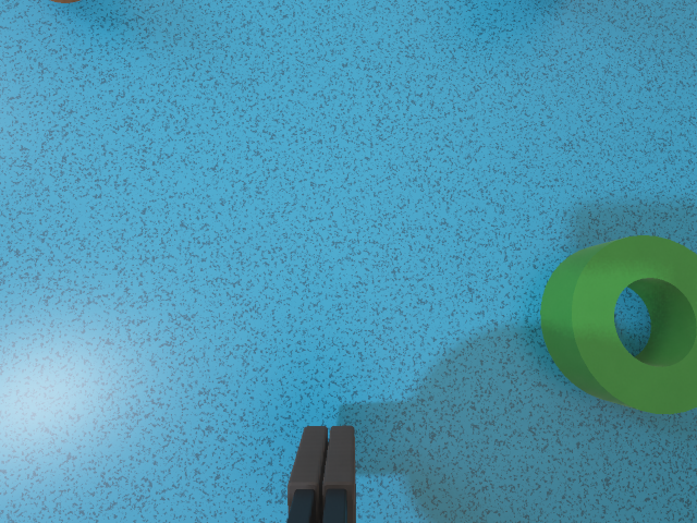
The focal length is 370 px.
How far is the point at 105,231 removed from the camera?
143 millimetres

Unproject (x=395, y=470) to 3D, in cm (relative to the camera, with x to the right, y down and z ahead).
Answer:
(1.8, 7.8, 13.9)

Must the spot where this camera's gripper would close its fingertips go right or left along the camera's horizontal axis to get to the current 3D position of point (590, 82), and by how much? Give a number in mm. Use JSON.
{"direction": "right", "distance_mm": 117}

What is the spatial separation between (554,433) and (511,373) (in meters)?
0.028

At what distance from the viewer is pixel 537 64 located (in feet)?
0.556

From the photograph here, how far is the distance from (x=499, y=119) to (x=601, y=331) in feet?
0.315

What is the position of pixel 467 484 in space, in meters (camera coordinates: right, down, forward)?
(0.045, 0.084, 0.140)

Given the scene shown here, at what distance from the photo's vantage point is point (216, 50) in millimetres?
158

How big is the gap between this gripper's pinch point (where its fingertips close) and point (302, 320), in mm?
49

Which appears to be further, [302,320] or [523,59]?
[523,59]

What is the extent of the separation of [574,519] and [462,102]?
172 millimetres

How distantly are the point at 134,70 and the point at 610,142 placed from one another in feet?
0.681

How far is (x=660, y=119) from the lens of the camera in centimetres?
17.0

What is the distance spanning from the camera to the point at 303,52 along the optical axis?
0.161 m

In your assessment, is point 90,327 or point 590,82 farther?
point 590,82

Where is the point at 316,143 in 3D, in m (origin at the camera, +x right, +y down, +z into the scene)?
(-0.013, -0.049, 0.155)

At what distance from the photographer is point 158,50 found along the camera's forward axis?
0.512 ft

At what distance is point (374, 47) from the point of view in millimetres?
164

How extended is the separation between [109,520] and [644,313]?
21.9cm

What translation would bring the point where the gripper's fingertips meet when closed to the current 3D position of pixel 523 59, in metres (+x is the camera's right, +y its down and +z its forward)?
(0.086, -0.158, 0.046)

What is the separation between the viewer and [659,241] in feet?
0.460

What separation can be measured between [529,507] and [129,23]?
25.1 cm

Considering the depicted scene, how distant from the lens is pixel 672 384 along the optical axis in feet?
0.434

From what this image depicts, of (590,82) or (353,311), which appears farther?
(590,82)
